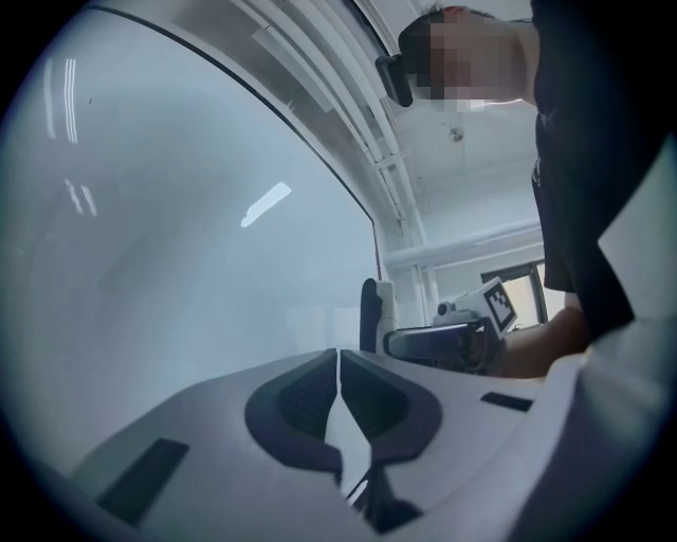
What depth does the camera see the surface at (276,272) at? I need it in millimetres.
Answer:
222 mm
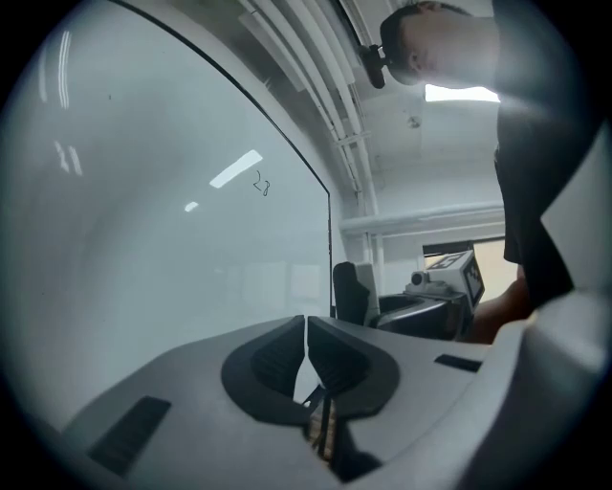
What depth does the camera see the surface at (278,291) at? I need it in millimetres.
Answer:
346 mm
